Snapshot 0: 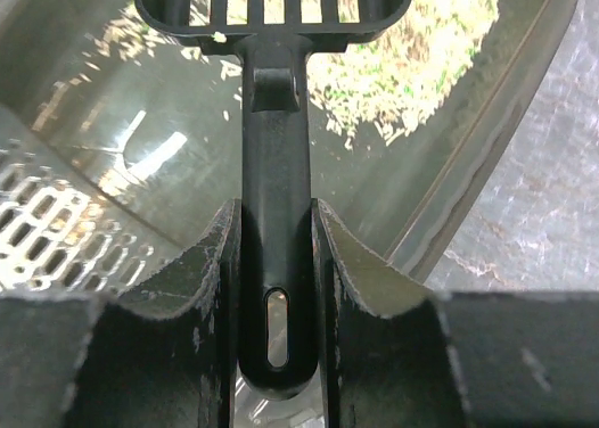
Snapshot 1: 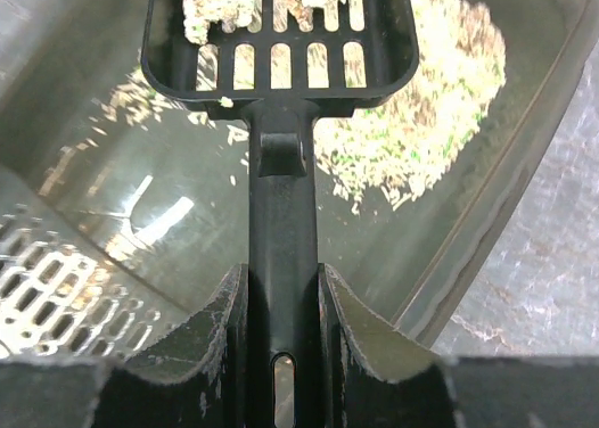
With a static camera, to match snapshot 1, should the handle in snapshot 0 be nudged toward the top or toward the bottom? toward the bottom
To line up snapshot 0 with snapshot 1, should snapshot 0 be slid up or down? down
